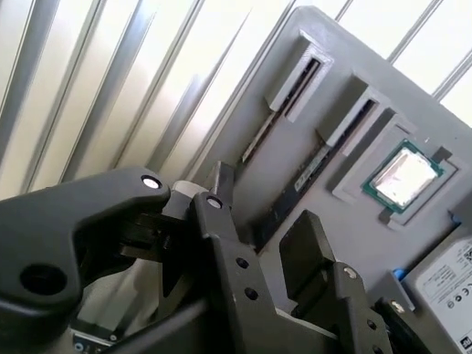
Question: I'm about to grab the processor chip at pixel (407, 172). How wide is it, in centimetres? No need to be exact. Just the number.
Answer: 4

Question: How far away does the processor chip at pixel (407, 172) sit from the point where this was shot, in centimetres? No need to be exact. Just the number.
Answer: 21

